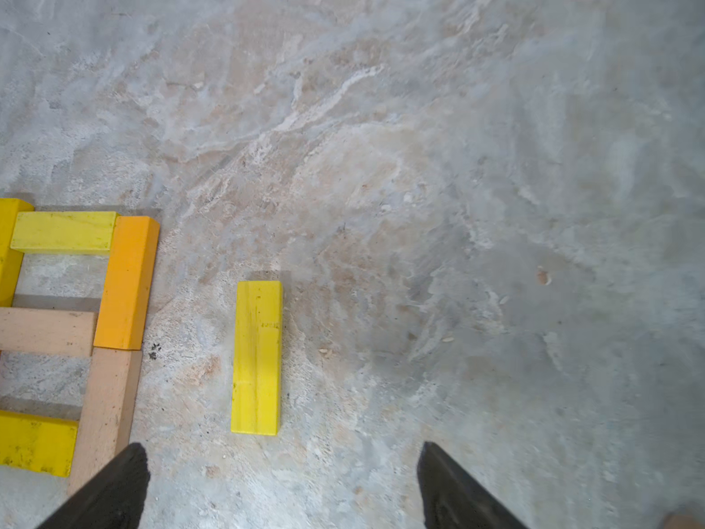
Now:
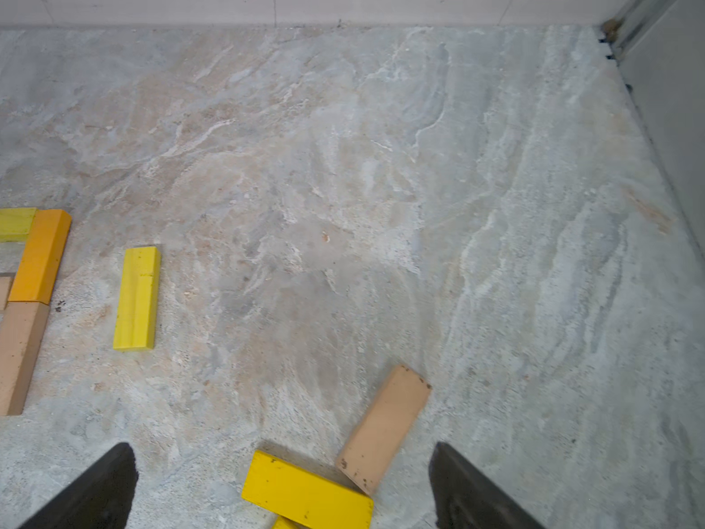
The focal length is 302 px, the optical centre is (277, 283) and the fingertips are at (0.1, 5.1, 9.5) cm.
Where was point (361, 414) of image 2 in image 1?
out of view
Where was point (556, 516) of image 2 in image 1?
out of view
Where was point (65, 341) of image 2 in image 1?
[165, 401]
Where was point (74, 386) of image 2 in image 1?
[180, 466]
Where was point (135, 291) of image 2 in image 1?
[256, 349]
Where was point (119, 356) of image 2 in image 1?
[236, 434]
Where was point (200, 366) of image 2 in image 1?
[347, 464]
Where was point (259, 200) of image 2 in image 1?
[429, 206]
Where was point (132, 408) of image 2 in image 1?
[256, 510]
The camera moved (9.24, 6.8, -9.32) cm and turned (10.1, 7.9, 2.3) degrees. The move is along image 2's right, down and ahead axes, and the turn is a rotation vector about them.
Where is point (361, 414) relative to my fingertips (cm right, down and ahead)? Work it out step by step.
In image 1: out of view, so can't triangulate
Depth ~ 24.7 cm
Right of the camera ~ 6.9 cm
Down from the camera ~ 10.0 cm
Offset = (right, down, depth) - fingertips = (6.9, 10.0, 24.7) - (0.1, 5.1, 9.5) = (6.8, 4.9, 15.2) cm
Between the fingers? no
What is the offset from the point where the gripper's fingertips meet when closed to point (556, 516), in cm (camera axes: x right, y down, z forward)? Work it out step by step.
In image 1: out of view, so can't triangulate
Depth ~ 21.7 cm
Right of the camera ~ 20.2 cm
Down from the camera ~ 15.6 cm
Offset = (right, down, depth) - fingertips = (20.2, 15.6, 21.7) - (0.1, 5.1, 9.5) = (20.1, 10.5, 12.2) cm
Between the fingers? no
